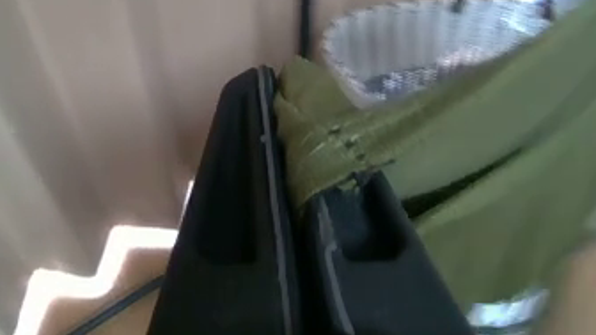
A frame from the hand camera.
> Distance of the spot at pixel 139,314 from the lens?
107.5 centimeters
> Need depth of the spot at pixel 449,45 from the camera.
101.1 centimeters
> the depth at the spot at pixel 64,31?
71.0 centimeters
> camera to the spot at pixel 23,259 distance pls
96.4 centimeters
